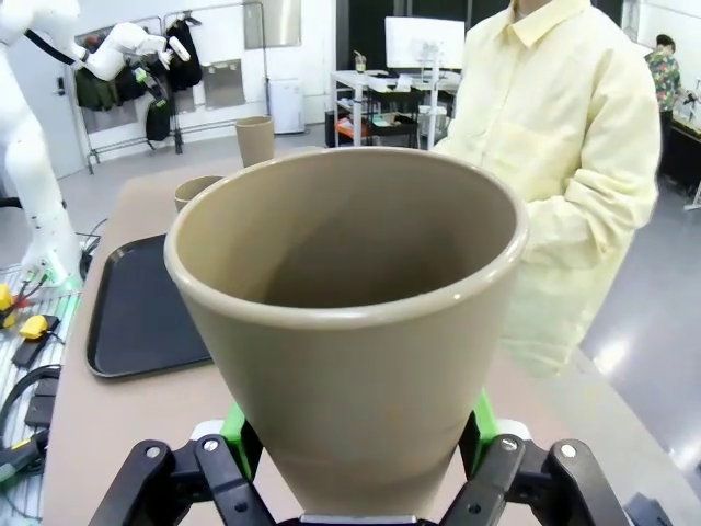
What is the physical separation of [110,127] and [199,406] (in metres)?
4.28

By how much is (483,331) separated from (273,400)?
1.74 inches

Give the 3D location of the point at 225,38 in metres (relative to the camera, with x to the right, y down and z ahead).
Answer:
(-1.307, -2.447, 3.431)

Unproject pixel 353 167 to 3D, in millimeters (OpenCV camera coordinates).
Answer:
(0, -34, 121)

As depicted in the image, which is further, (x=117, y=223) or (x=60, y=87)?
(x=60, y=87)

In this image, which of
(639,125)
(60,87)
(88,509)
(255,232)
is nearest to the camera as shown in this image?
(255,232)

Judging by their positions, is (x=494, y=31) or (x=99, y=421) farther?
(x=494, y=31)

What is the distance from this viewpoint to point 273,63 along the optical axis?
376.1cm

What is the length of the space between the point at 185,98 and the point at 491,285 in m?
4.42

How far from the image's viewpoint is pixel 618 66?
16.96 inches

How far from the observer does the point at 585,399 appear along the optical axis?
141.2 centimetres

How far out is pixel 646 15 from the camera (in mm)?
2989

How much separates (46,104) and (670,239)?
593.8cm

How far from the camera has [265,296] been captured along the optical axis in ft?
0.42

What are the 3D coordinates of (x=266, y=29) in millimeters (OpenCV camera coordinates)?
(-892, -2584, 3518)

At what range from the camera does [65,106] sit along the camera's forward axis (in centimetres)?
307.8

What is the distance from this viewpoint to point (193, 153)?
11.972ft

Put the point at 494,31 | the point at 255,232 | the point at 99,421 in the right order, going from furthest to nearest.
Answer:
1. the point at 494,31
2. the point at 99,421
3. the point at 255,232

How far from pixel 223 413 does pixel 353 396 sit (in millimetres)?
400

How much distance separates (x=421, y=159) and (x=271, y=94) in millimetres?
4210

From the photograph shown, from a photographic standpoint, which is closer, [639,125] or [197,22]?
[639,125]

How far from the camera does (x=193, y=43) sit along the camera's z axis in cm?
316.6

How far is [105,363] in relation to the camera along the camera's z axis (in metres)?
0.46
